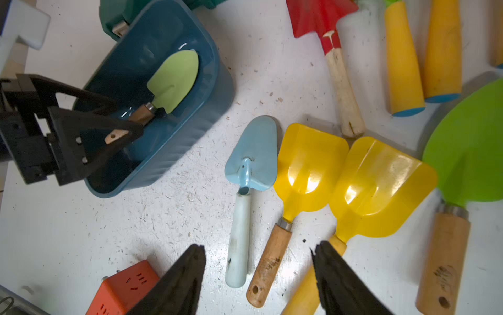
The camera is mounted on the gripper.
**Question:** Which way along the left-right axis of the frame is the hand from the yellow plastic scoop at pixel (313, 152)?
**Answer:** left

**Question:** Is the pale-blue plastic trowel at pixel (252, 163) beyond a 19 centimeters straight-line reach from the fingertips of the gripper?
**Answer:** no

**Question:** Is advancing the gripper 20 centimeters enough to take its fingertips past the yellow plastic scoop at pixel (313, 152)?
**Answer:** yes

